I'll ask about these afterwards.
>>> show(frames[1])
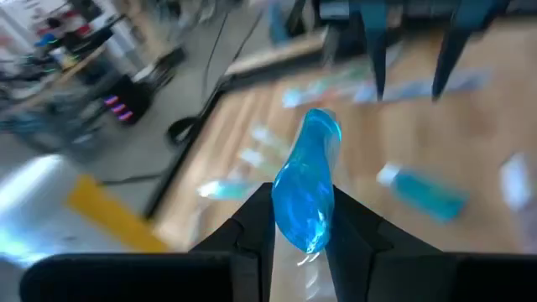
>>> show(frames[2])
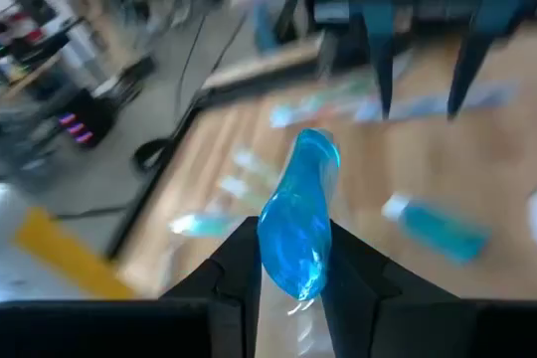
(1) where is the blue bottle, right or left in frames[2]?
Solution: Right
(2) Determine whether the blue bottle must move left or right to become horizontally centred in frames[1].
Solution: Left
